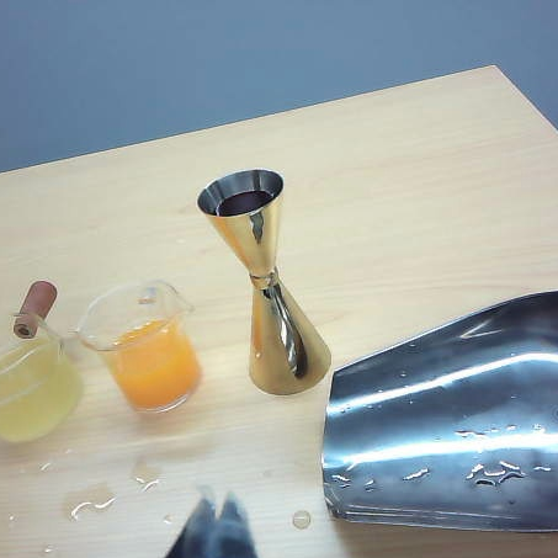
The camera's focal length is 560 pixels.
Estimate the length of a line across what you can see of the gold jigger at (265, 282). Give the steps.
Real size: about 13.2 cm
Endpoints: (235, 173), (295, 391)
Apparent size = sqrt((295 - 235)^2 + (391 - 173)^2) = 226 px
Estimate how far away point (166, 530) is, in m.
0.282
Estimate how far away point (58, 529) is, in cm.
29.7
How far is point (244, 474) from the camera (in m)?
0.297
